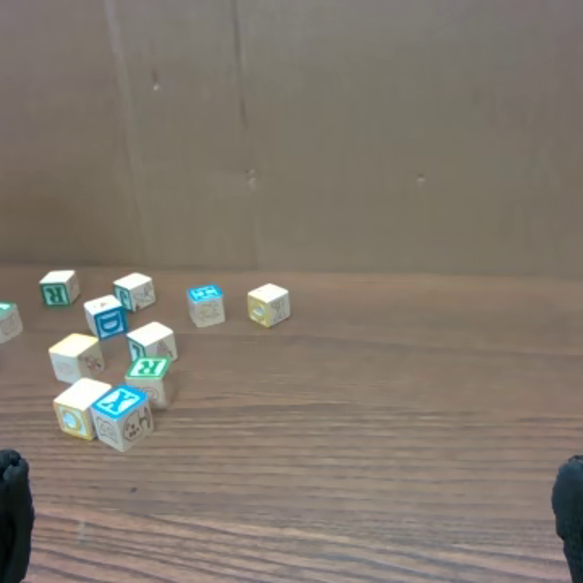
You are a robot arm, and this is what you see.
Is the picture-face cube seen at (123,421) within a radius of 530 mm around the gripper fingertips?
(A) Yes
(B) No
A

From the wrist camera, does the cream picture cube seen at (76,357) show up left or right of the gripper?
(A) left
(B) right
A

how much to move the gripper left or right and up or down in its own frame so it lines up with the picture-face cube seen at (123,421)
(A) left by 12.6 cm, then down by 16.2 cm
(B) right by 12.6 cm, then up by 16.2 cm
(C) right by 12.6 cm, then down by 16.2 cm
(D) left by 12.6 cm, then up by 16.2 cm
A

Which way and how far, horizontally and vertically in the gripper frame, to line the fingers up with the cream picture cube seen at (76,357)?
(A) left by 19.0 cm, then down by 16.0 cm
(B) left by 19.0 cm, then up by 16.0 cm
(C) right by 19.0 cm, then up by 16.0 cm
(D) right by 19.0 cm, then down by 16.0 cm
A

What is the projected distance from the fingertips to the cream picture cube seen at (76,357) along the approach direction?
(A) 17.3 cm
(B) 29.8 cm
B

